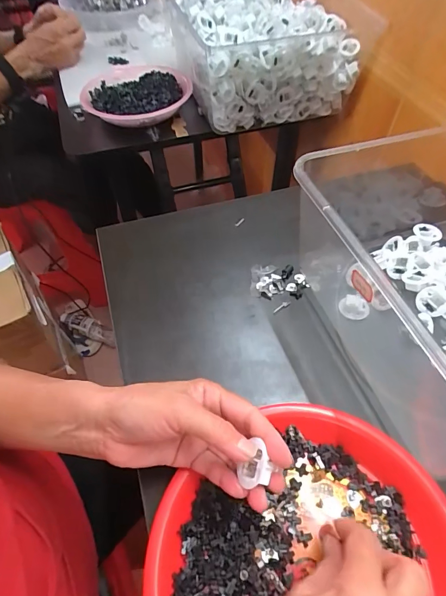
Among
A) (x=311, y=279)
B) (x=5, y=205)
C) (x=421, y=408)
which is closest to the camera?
(x=421, y=408)

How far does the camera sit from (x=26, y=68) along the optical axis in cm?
68.9

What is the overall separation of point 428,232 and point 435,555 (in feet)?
1.141

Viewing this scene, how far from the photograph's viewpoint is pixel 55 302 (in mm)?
1206

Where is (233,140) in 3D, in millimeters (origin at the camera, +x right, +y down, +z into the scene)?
(21, -330, 765)

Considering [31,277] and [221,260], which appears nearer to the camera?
[221,260]

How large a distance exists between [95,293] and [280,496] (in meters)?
1.023

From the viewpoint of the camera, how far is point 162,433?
25.3 centimetres

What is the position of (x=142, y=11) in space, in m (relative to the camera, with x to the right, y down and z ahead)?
(-0.186, -0.663, 0.845)

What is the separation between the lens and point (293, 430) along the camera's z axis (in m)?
0.327

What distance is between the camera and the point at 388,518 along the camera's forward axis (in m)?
0.295

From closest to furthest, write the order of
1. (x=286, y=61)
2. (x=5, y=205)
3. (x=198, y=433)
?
(x=198, y=433) → (x=286, y=61) → (x=5, y=205)

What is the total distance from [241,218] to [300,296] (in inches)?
5.82

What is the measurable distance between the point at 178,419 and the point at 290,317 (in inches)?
8.26

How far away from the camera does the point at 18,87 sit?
72.5 centimetres

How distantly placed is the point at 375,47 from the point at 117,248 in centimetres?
53.6

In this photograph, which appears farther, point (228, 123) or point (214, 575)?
point (228, 123)

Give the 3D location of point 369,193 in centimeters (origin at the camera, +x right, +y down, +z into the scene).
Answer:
(22.2, -15.8, 55.4)

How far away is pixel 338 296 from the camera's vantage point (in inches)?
16.86

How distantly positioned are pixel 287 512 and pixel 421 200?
1.499ft

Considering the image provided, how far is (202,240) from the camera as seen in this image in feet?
1.653

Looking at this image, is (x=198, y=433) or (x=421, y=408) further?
(x=421, y=408)

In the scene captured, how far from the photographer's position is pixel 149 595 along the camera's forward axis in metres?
0.253
